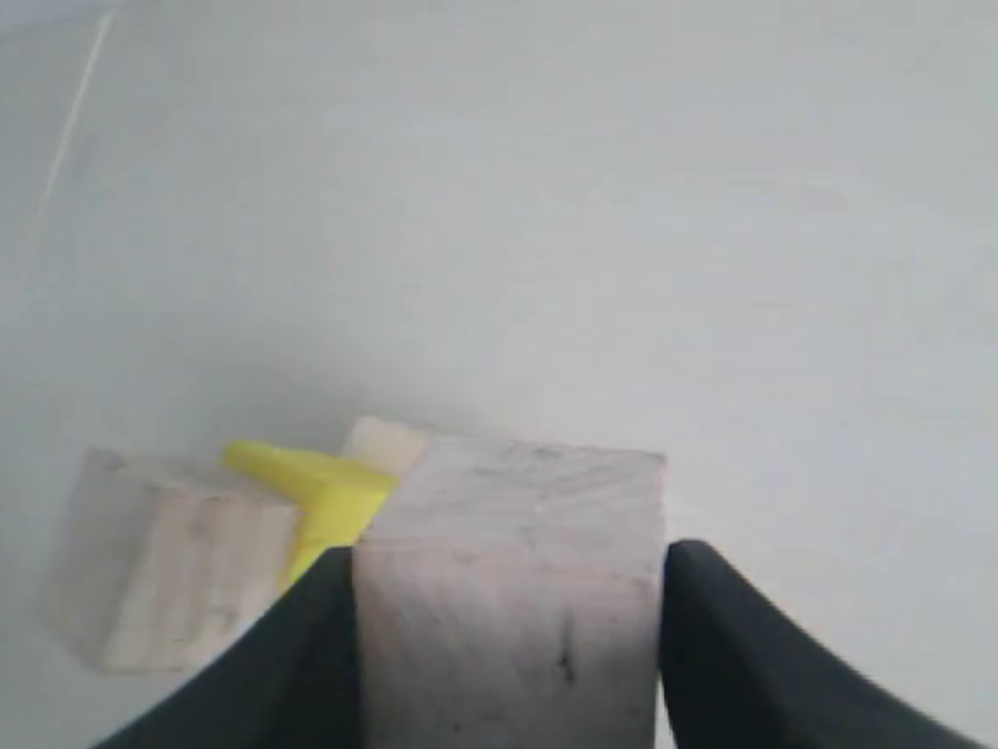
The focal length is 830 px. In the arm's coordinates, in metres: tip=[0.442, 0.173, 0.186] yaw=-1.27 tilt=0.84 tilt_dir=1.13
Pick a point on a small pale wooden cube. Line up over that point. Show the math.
Small pale wooden cube: at (171, 558)
Where the gripper would land: (516, 609)
Error right in the picture: about -0.145 m
Error up in the picture: about 0.001 m
Picture right, in the arm's axes = (cos(yaw), sin(yaw)) = (cos(-1.27), sin(-1.27)) = (0.296, -0.955)
Picture up, in the arm's axes = (-sin(yaw), cos(yaw)) = (0.955, 0.296)
Move = error right * picture right + error up * picture up = -0.145 * (0.296, -0.955) + 0.001 * (0.955, 0.296) = (-0.042, 0.139) m
Target = tip + move = (0.442, 0.173) + (-0.042, 0.139) = (0.400, 0.312) m
Length of the move = sqrt((-0.042)^2 + 0.139^2) = 0.145 m
Lined up before moving (within 0.02 m)? 0.145 >= 0.02, so no
